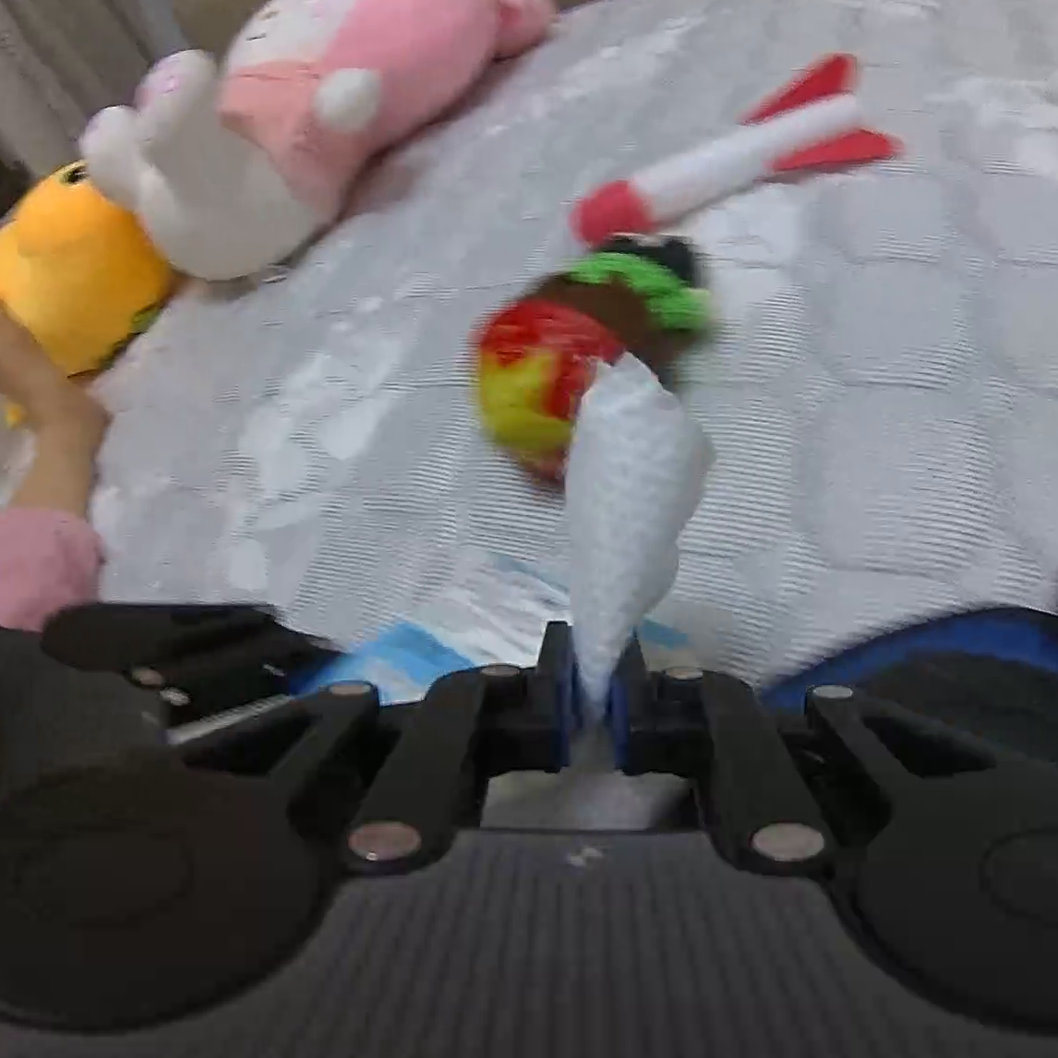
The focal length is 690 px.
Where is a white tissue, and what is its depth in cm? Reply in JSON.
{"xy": [638, 455], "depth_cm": 10.7}
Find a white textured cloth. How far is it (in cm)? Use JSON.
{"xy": [1017, 351], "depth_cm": 22.3}
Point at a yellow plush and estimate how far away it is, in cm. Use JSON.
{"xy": [74, 264], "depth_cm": 53.0}
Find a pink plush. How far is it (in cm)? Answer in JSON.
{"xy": [381, 39], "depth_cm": 47.6}
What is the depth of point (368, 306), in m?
0.426
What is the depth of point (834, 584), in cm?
20.9
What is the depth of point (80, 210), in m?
0.508
